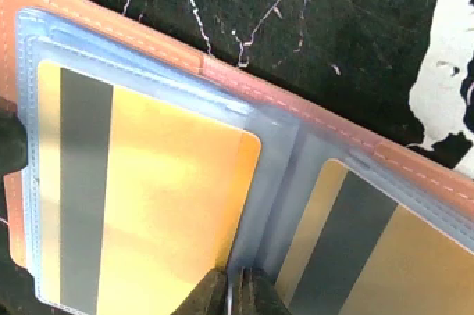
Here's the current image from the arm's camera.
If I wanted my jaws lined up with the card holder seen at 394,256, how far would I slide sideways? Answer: That's 3.7cm right.
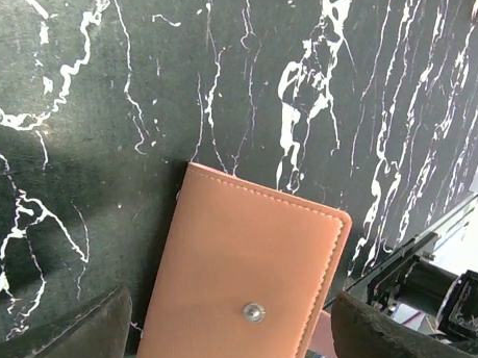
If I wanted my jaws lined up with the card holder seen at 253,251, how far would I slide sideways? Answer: That's 1.0cm right.
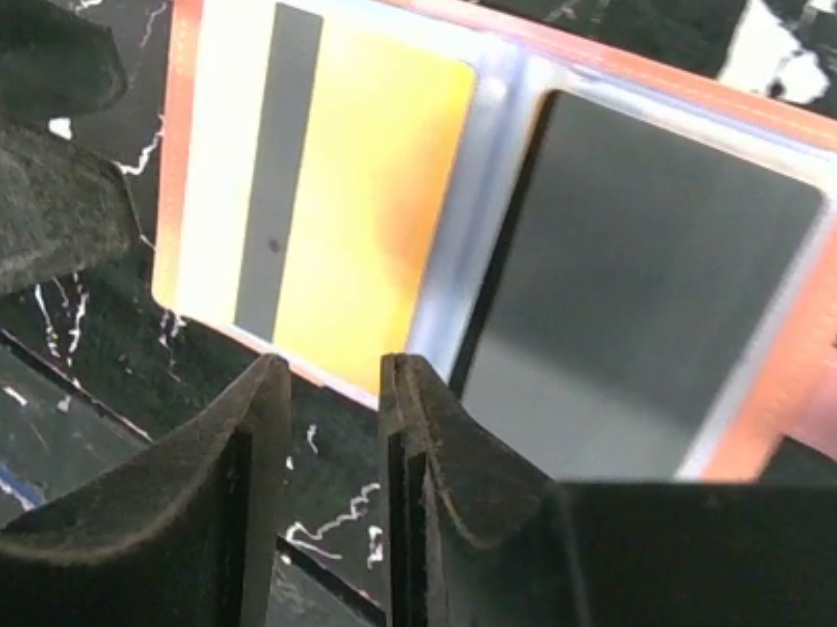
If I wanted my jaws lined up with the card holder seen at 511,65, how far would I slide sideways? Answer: That's 3.5cm right.
